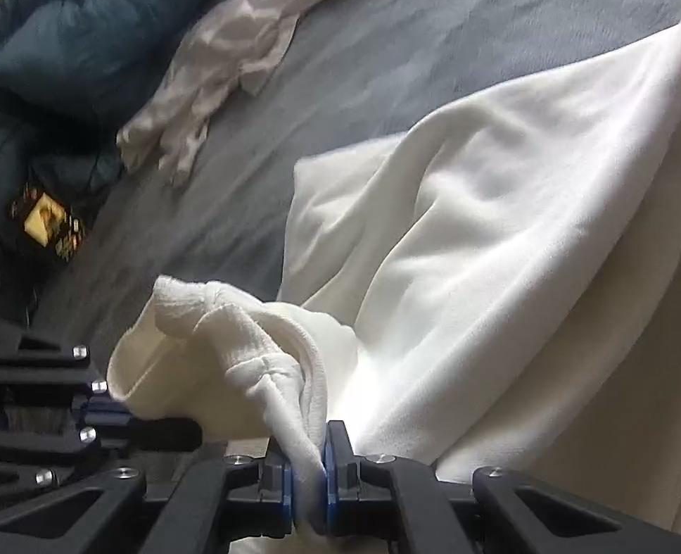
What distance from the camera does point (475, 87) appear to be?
1.029 ft

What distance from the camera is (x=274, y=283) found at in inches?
14.70

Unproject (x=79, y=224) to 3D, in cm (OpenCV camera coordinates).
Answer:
(-44.3, -9.6, 82.5)

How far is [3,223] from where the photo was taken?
31.16 inches

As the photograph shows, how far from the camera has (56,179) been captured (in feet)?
2.662

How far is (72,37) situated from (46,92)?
11.1 cm

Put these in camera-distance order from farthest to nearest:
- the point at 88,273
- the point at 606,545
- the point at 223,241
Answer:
the point at 88,273
the point at 223,241
the point at 606,545

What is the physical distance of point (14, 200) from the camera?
795 millimetres

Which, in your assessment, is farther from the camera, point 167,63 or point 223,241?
point 167,63

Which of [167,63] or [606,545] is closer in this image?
[606,545]

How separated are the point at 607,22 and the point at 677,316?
0.643ft

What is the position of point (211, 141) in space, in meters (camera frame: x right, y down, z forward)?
(-0.152, -0.164, 0.607)

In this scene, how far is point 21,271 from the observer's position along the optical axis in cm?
87.3

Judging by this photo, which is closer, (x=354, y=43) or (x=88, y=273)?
(x=354, y=43)

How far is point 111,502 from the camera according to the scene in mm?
72

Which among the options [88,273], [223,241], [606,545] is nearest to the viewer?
[606,545]

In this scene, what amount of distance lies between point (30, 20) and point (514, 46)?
1.019m

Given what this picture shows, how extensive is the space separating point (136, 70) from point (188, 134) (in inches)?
12.80

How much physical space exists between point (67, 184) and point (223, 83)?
1.171 ft

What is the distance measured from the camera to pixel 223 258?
0.444 m

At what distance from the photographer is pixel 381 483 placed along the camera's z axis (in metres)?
0.092

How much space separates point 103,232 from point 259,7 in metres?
0.408

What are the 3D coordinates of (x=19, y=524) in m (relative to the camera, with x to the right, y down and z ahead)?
(-0.049, 0.037, 0.064)
